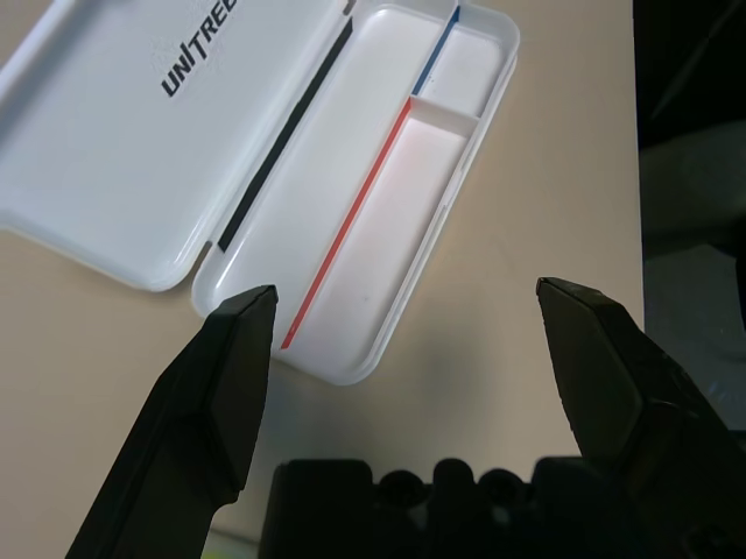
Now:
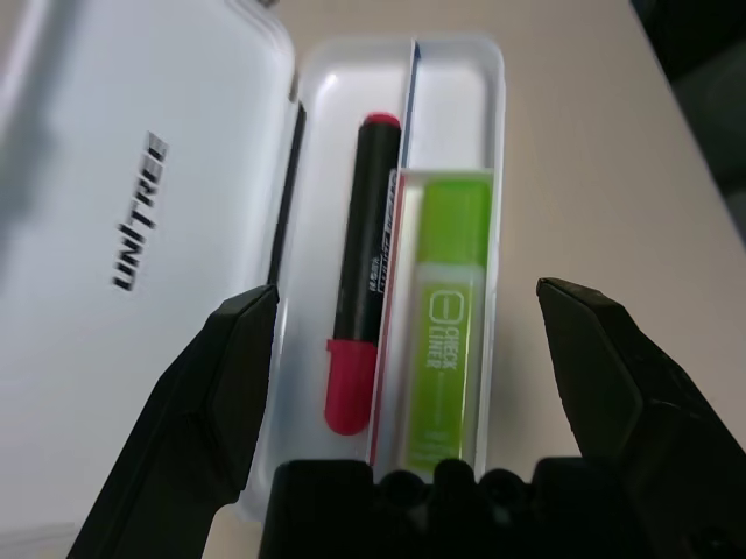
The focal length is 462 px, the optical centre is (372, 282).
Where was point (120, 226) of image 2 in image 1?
[181, 44]
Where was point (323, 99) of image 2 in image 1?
[370, 26]
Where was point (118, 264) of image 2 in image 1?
[169, 72]
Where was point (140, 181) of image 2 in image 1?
[207, 17]
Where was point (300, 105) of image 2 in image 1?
[350, 20]
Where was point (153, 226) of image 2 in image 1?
[206, 58]
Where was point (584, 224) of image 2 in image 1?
[537, 184]
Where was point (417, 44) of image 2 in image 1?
[459, 7]
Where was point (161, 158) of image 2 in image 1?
[229, 8]
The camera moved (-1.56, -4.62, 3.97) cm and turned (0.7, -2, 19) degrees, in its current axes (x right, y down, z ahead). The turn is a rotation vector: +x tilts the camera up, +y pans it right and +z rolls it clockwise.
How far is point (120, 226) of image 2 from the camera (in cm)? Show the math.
Match in image 1: (181, 44)
Lens distortion: small
With the camera's turn undone = (181, 44) rotated by (-0.7, 2, -19) degrees = (136, 125)
Disparity in y = 125 - 226 = -101 px
Pixels from centre = 125 - 282 = -157 px
Depth = (focal length * move down - pixels from centre * move ahead) / disparity = (462 * (-4.62) - (-157) * 3.97) / (-101) = (-2134.44 - (-623.29)) / (-101) = -1511.15 / (-101) = 15.0 cm
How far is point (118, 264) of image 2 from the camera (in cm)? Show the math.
Match in image 1: (169, 72)
Lens distortion: small
With the camera's turn undone = (169, 72) rotated by (-0.7, 2, -19) degrees = (134, 155)
Disparity in y = 155 - 264 = -109 px
Pixels from centre = 155 - 282 = -127 px
Depth = (focal length * move down - pixels from centre * move ahead) / disparity = (462 * (-4.62) - (-127) * 3.97) / (-109) = (-2134.44 - (-504.19)) / (-109) = -1630.25 / (-109) = 15.0 cm
